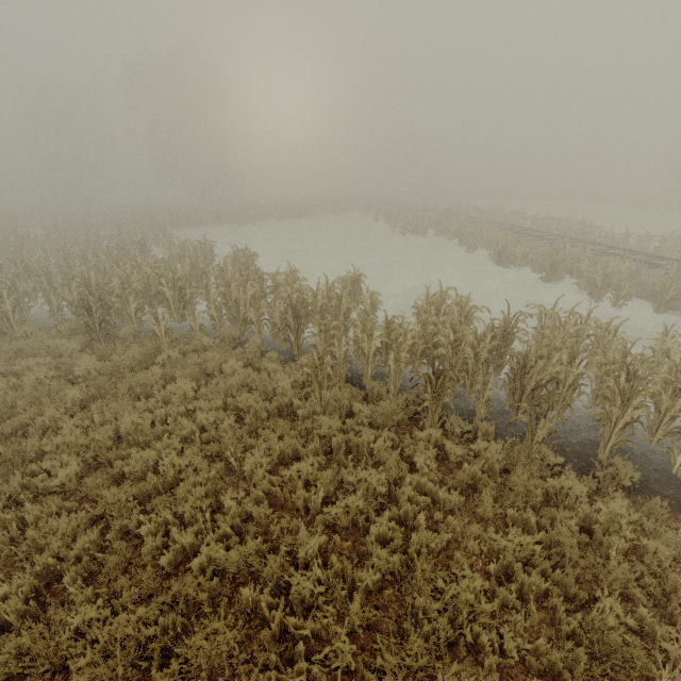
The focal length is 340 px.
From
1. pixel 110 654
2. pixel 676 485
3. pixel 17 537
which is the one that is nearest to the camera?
pixel 110 654

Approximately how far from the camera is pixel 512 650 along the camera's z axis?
11.8 feet

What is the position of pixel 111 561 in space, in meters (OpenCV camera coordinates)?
(-2.92, 2.81, 4.34)

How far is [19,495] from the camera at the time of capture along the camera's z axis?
18.1ft

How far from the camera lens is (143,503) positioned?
5.46 metres

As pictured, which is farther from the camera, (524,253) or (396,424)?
(524,253)

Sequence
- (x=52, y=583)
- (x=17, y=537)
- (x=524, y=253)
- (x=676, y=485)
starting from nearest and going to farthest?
(x=52, y=583), (x=17, y=537), (x=676, y=485), (x=524, y=253)

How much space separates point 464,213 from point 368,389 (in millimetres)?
34274

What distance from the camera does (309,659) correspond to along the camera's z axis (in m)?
3.72

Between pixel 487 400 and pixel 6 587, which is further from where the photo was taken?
pixel 487 400

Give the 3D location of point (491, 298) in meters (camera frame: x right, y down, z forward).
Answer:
(6.59, -1.84, 14.90)

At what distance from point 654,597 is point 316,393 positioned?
18.7 feet

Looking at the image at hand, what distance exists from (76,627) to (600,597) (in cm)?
629

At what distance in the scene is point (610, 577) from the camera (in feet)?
13.3

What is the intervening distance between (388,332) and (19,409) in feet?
28.0

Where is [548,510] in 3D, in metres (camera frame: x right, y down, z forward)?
(3.10, 2.53, 5.07)

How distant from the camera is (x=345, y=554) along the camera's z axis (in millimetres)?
4727

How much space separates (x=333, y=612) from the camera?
13.1ft

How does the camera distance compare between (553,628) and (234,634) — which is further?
(553,628)

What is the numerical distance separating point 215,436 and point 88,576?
265 centimetres
